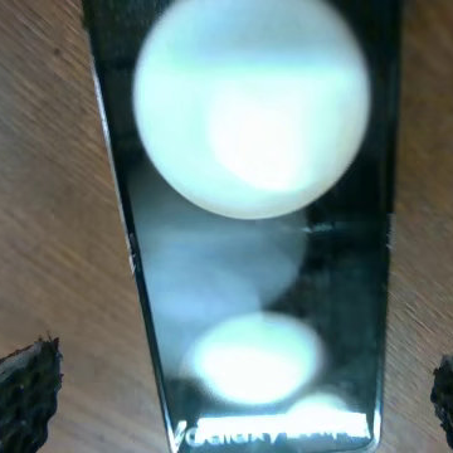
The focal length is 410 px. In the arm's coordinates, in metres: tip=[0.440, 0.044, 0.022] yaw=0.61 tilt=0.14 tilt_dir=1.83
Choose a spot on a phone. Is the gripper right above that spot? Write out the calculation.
Phone: at (262, 288)
Where the gripper would land: (248, 317)
Gap right in the image ≈ 0.004 m
Gap up in the image ≈ 0.009 m
Image right, in the arm's axes = (cos(yaw), sin(yaw)) = (cos(0.61), sin(0.61)) = (0.820, 0.573)
Image up, in the arm's axes = (-sin(yaw), cos(yaw)) = (-0.573, 0.820)
Move = gap right · image right + gap up · image up = 0.004 · (0.820, 0.573) + 0.009 · (-0.573, 0.820) = (-0.002, 0.010) m
Goal = tip + move = (0.440, 0.044) + (-0.002, 0.010) = (0.438, 0.054) m
Distance to move = √((-0.002)² + 0.010²) = 0.010 m
Lined up (within 0.02 m)? 0.010 < 0.02, so yes
